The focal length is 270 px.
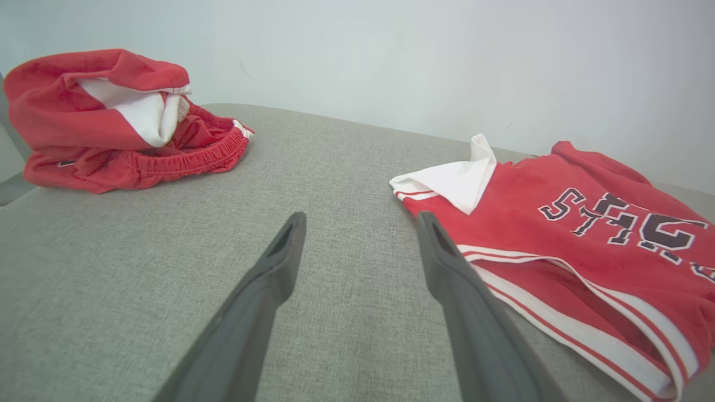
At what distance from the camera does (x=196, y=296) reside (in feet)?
0.583

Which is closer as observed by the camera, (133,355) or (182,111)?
(133,355)

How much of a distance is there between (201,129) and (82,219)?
0.467 feet

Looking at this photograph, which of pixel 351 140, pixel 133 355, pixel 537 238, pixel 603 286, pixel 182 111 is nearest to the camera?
pixel 133 355

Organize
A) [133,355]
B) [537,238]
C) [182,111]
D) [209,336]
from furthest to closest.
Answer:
[182,111] > [537,238] > [133,355] > [209,336]

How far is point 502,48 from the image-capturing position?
512 millimetres

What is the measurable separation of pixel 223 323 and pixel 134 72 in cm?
27.2

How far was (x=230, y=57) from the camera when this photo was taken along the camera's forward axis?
1.883ft

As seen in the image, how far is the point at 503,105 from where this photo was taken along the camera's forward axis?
56.8 centimetres

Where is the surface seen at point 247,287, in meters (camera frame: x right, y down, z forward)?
(-0.030, 0.021, 0.075)

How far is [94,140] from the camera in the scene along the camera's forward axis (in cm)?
20.8

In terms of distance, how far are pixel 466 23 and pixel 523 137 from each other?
0.272 m

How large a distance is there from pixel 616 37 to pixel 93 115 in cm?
78.6

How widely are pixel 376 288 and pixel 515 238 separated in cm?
13.1

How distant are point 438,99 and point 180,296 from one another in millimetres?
577

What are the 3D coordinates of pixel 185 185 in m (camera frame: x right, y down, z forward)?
(-0.163, -0.026, 0.256)

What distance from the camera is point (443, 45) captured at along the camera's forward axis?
1.710 ft

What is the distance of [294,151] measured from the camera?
1.071 feet

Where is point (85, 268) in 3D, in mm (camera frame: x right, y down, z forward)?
(-192, 40, 185)

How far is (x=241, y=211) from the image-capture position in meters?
0.236

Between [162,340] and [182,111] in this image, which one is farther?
[182,111]

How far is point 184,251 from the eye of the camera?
0.663 ft

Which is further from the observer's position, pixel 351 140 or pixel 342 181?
pixel 351 140
